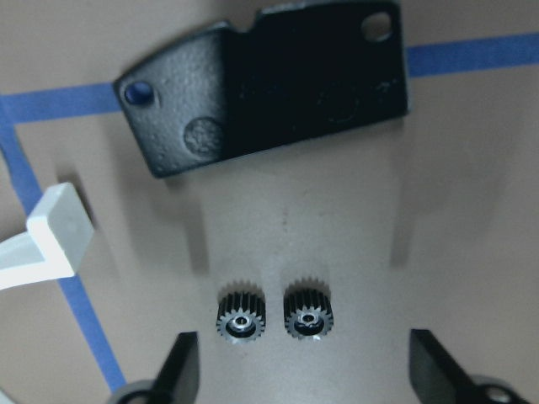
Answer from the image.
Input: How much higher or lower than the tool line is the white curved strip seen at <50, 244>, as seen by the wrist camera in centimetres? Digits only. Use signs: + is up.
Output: 4.7
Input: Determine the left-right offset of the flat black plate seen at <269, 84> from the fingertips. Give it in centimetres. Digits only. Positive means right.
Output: -1.3
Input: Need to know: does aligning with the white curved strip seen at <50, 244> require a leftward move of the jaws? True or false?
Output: True
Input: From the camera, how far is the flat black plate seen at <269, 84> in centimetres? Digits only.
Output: 12.1
